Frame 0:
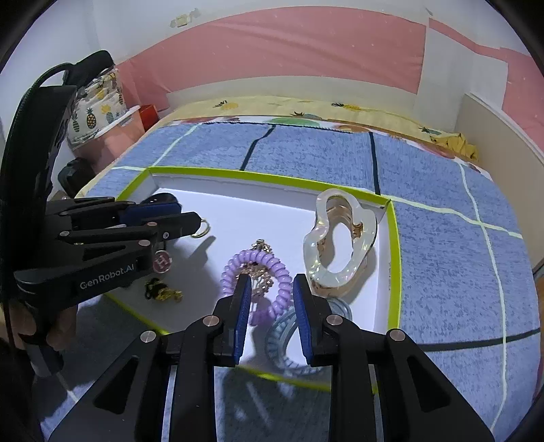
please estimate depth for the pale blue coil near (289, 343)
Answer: From the lens, the pale blue coil near (289, 343) is about 0.123 m away.
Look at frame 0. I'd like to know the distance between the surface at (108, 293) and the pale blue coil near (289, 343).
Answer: The estimated distance from the pale blue coil near (289, 343) to the surface at (108, 293) is 0.164 m.
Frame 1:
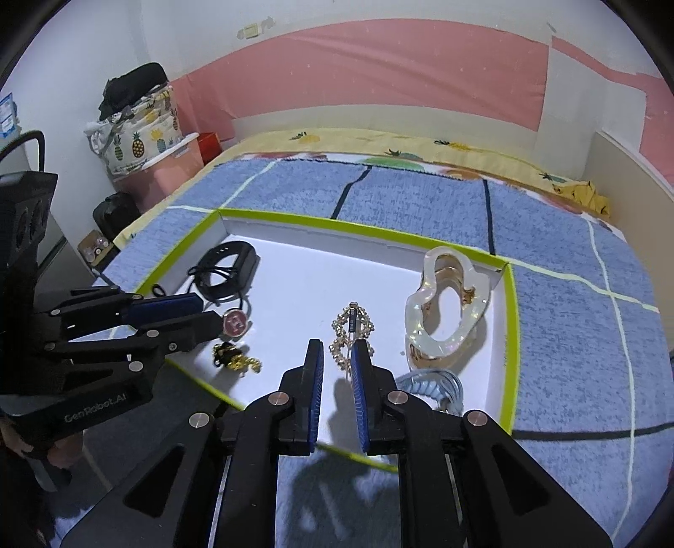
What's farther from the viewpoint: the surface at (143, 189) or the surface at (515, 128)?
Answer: Of the surface at (143, 189) and the surface at (515, 128), the more remote from the camera is the surface at (143, 189).
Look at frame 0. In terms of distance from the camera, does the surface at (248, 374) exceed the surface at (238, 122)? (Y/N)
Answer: N
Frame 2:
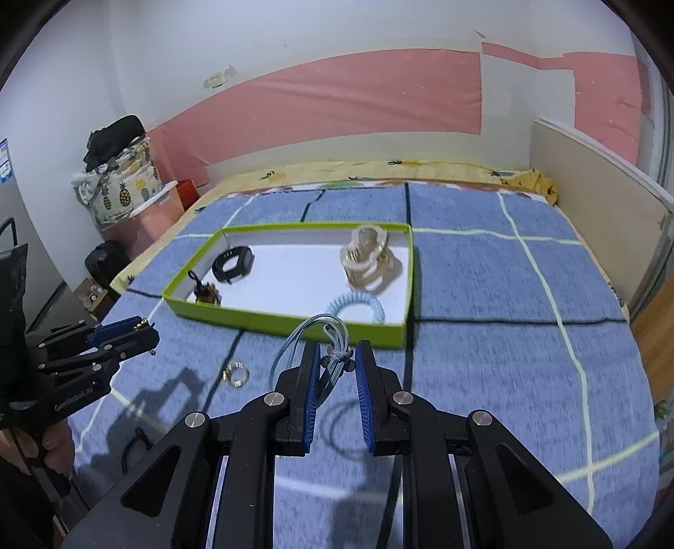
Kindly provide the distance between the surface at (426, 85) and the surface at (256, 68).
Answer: The segment joining the surface at (426, 85) and the surface at (256, 68) has a length of 0.923 m.
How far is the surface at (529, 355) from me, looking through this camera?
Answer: The surface at (529, 355) sits 0.177 m from the camera.
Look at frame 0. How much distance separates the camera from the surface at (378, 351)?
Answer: The picture puts the surface at (378, 351) at a depth of 0.061 m.
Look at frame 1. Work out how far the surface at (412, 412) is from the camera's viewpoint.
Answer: The surface at (412, 412) lies at roughly 0.071 m from the camera.
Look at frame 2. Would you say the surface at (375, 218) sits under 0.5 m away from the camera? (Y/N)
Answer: Y
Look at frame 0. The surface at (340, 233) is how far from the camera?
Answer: The camera is separated from the surface at (340, 233) by 0.178 m.
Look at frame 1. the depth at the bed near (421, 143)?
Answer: Measured from the camera, the bed near (421, 143) is 1.041 m away.
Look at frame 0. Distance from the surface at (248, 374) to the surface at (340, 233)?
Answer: The Euclidean distance from the surface at (340, 233) to the surface at (248, 374) measures 0.136 m.
